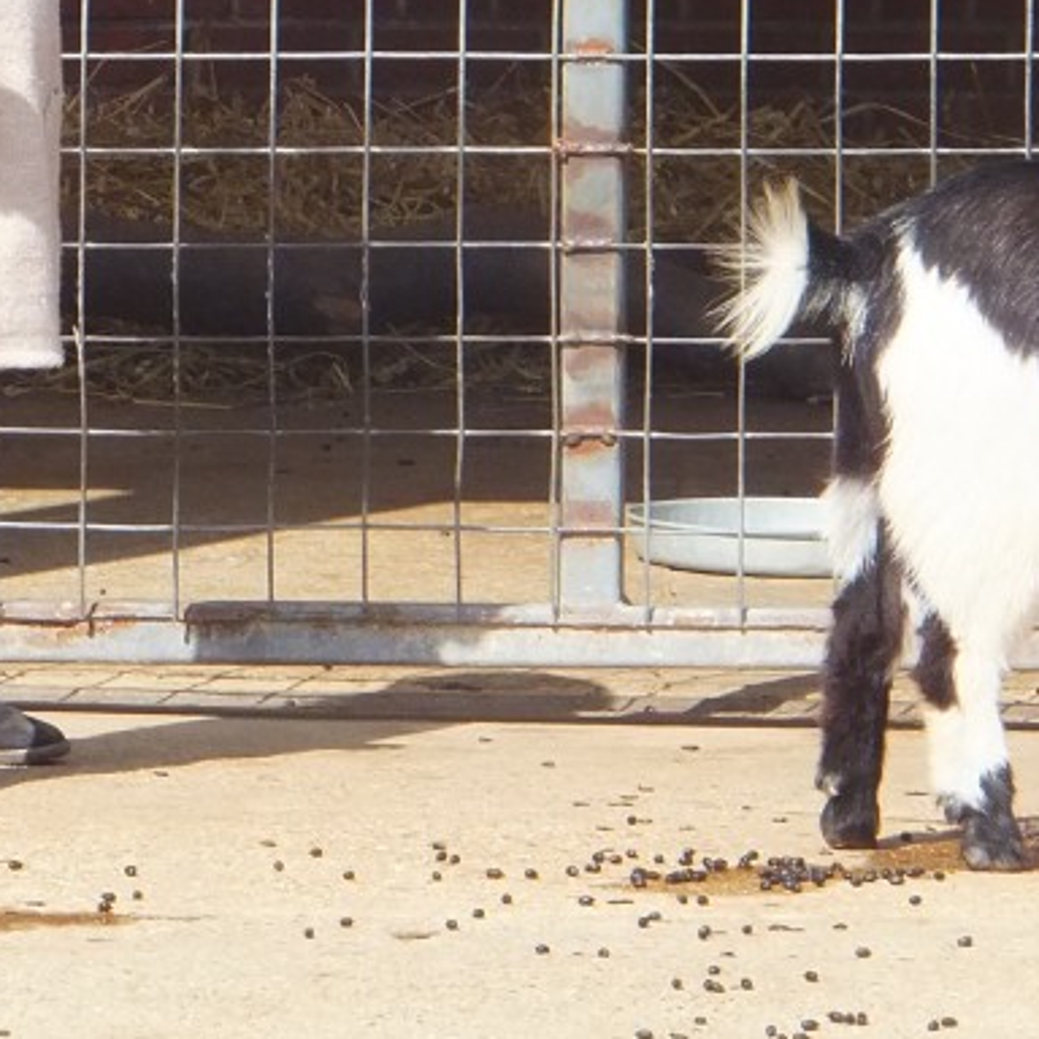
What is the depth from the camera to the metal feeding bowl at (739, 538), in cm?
1172.7
